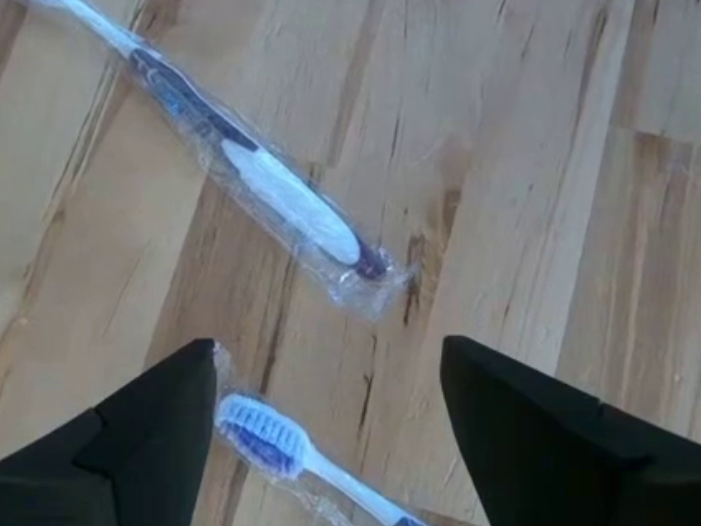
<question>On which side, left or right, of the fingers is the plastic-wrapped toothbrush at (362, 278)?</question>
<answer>right</answer>
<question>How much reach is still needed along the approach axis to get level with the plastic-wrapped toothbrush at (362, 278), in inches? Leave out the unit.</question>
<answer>2.8</answer>
